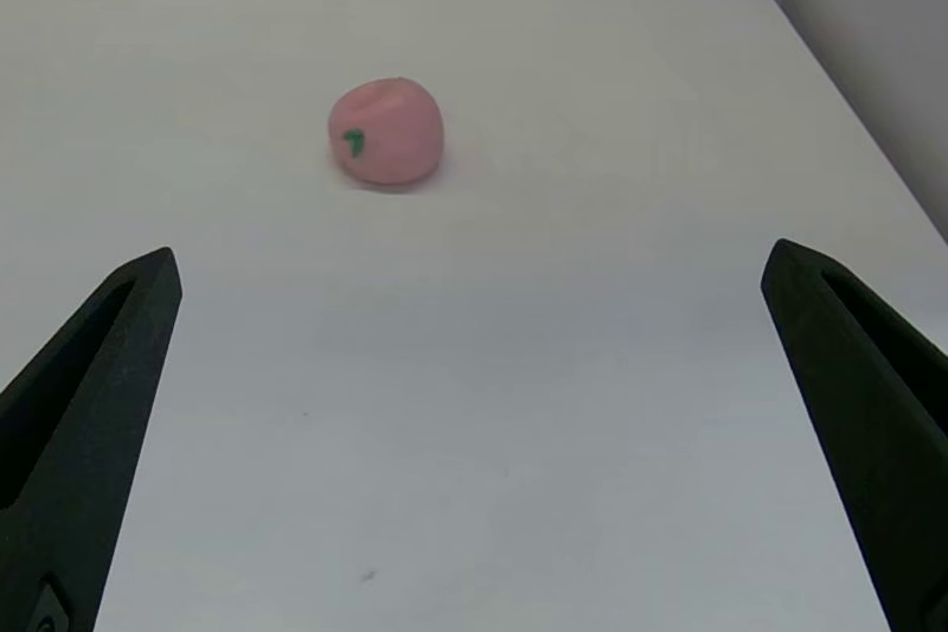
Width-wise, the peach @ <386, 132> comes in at 6.3cm.
